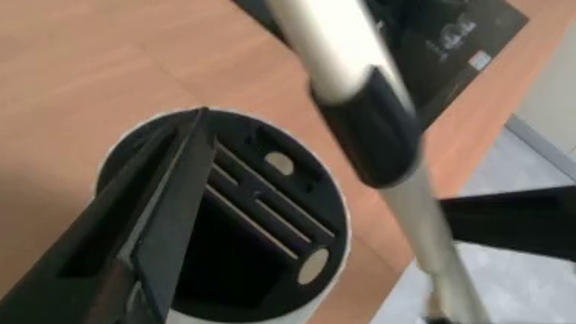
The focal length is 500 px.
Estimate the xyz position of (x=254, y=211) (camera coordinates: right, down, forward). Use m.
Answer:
(-0.018, 0.027, 0.279)

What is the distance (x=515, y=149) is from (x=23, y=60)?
2.080 metres

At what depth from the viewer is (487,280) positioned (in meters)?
1.700

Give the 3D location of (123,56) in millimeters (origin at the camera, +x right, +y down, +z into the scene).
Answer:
(-191, -125, 614)

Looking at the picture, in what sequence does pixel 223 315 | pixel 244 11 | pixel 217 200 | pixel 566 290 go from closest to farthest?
pixel 223 315
pixel 217 200
pixel 244 11
pixel 566 290

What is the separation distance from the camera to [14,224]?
0.440 m

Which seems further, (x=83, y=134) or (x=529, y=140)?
(x=529, y=140)

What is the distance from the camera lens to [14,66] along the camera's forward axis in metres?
0.545

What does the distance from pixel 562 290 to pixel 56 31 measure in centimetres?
190.5

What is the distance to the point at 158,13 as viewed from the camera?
0.691 meters

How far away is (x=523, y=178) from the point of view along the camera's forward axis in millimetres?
2072

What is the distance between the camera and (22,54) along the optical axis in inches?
22.01

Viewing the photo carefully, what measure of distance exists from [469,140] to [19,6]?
0.621m

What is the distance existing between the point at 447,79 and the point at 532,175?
4.983 ft

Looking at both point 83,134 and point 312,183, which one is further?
point 83,134

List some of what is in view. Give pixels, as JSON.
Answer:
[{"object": "handle", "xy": [314, 16]}]

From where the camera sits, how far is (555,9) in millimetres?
1266

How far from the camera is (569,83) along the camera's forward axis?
6.326 ft
